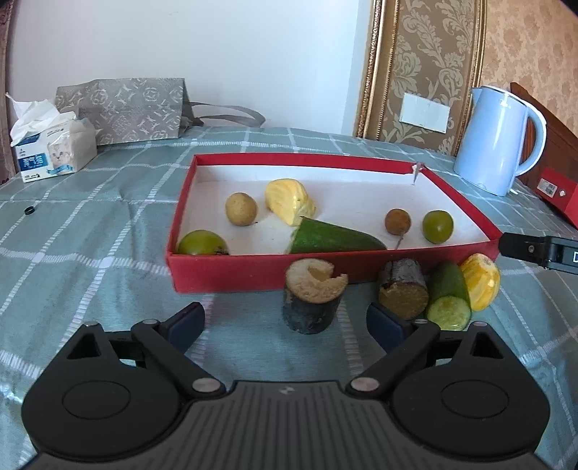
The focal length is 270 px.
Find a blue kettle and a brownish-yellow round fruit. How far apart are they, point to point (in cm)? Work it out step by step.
Blue kettle: at (492, 142), depth ≈ 42.6 cm
Brownish-yellow round fruit: at (239, 204), depth ≈ 22.5 cm
Offset across the image ≈ 51.4 cm
Depth offset = 42.6 - 22.5 = 20.1 cm
Total distance = sqrt(offset across the image^2 + depth offset^2) = sqrt(51.4^2 + 20.1^2) = 55.2 cm
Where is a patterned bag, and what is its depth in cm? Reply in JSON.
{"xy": [129, 110], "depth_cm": 39.9}
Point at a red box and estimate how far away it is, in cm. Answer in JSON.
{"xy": [233, 273], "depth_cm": 16.4}
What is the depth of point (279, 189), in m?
0.245
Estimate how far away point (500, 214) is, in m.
0.369
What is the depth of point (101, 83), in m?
0.360
